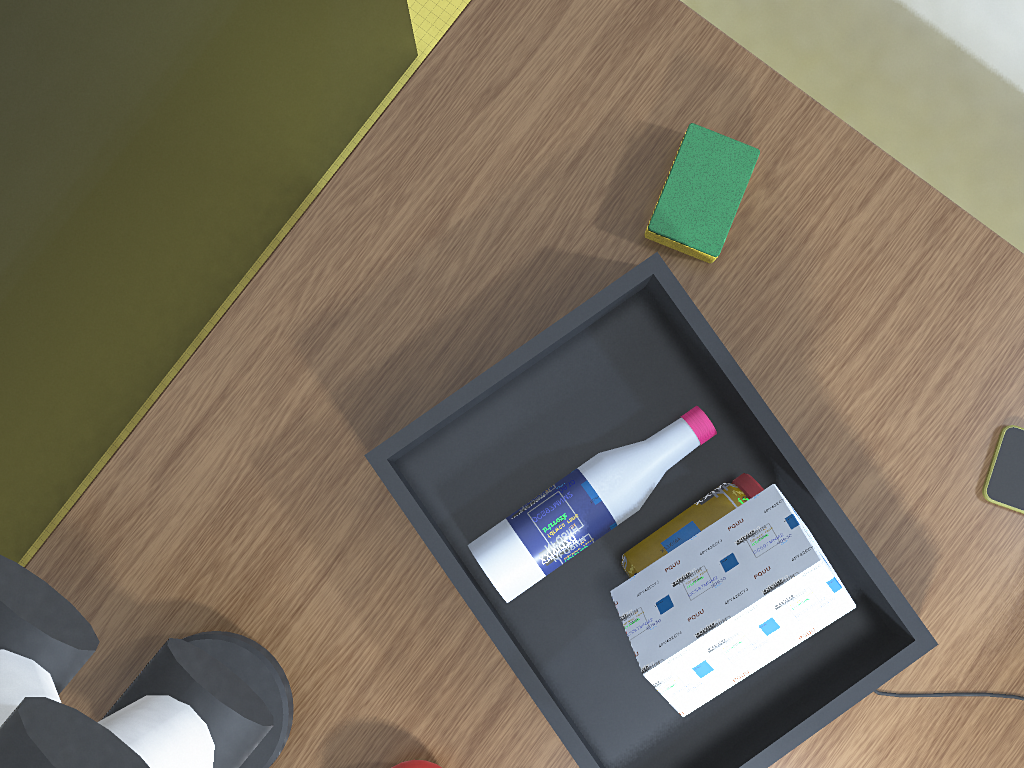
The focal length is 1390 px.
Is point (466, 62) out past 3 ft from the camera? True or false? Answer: true
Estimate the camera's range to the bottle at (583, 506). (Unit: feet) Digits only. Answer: 3.8
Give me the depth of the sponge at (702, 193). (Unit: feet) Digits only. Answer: 4.0
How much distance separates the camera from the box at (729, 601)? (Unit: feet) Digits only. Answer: 3.5
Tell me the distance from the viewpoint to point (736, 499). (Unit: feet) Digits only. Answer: 3.8
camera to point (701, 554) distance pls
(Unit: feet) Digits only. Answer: 3.6
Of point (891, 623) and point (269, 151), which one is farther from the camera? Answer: point (269, 151)
